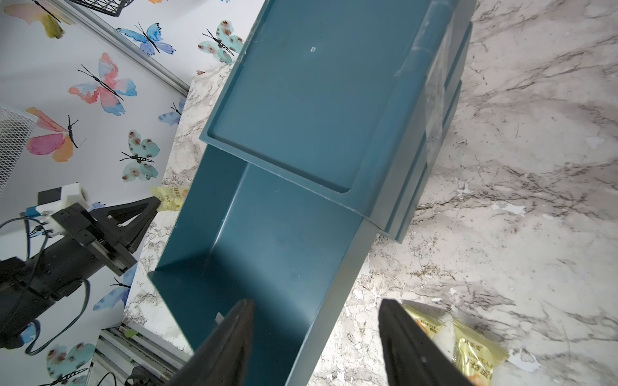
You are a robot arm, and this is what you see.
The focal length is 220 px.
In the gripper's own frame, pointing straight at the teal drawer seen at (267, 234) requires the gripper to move down.
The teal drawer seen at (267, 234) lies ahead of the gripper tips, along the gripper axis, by 13 cm.
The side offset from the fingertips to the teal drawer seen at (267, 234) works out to 5 cm left.
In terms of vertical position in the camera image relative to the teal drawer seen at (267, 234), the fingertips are further down.
